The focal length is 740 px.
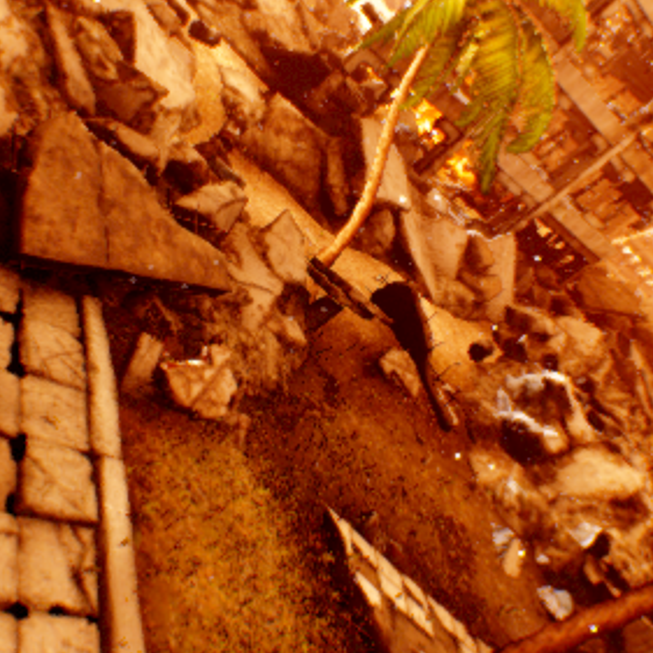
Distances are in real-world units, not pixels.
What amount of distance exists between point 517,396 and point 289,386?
852 centimetres

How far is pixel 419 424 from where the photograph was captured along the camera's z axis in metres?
16.4

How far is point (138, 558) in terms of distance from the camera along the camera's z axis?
790 cm

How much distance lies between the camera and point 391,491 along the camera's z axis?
14.0 m

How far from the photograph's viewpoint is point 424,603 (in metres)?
11.9

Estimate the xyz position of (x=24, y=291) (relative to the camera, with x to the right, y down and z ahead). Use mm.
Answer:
(-3626, -439, 8832)

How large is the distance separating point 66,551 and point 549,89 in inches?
497

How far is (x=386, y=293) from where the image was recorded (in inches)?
694

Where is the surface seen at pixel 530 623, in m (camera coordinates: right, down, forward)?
(3.79, 5.49, 14.30)

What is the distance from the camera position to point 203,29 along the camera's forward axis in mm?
19700

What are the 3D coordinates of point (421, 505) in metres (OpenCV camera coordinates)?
(1.79, 3.35, 14.38)

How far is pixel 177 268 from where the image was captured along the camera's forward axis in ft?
35.0

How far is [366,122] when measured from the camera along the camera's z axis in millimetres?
20372

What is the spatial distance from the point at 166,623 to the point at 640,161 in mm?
23985

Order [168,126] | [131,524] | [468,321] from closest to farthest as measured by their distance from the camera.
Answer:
[131,524] → [168,126] → [468,321]

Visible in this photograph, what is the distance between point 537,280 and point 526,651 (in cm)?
1813

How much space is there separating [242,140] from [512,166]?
32.9ft

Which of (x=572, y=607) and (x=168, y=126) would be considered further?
(x=572, y=607)

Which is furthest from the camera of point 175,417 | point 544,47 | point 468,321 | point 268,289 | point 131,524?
point 468,321

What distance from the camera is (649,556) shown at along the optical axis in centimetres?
1745

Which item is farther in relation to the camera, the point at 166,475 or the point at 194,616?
the point at 166,475

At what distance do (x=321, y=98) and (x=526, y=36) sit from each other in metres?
7.37

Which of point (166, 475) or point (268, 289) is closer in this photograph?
point (166, 475)
